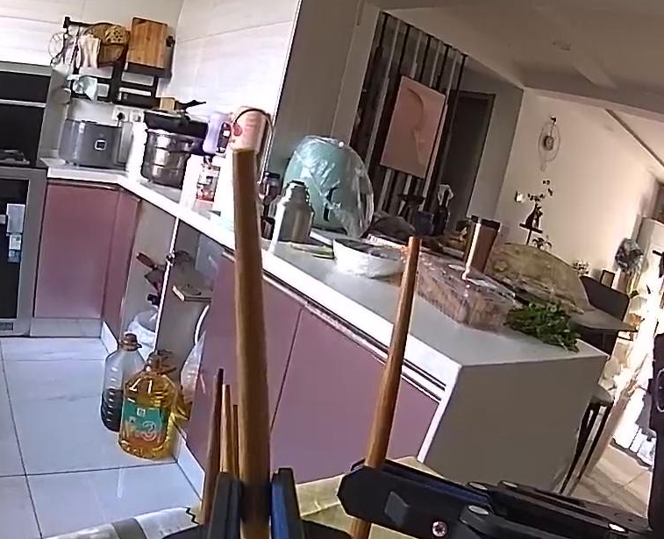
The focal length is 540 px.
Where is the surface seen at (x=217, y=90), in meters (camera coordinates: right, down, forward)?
(-0.474, -0.797, 2.252)

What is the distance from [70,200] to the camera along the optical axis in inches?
84.56

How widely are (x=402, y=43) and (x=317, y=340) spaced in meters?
3.250

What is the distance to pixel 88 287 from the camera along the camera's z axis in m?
2.334

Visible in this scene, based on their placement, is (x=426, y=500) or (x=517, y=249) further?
(x=517, y=249)

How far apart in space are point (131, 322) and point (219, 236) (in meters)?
0.864

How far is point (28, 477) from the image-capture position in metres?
1.343

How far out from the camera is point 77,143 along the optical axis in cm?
225.1

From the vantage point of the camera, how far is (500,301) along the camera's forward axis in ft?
3.478

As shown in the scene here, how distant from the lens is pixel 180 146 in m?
2.084

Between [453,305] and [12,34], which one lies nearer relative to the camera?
[453,305]

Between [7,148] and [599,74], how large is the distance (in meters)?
4.134

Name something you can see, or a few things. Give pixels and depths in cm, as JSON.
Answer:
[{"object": "brown wooden chopstick", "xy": [247, 307], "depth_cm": 11.2}]

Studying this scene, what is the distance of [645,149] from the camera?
18.359 ft

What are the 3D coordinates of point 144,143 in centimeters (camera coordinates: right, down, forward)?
(-76.7, -55.0, 213.7)

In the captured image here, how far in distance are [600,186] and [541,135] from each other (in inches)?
54.19

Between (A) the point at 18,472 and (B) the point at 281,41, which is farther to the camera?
(B) the point at 281,41

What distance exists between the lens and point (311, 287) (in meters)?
1.104
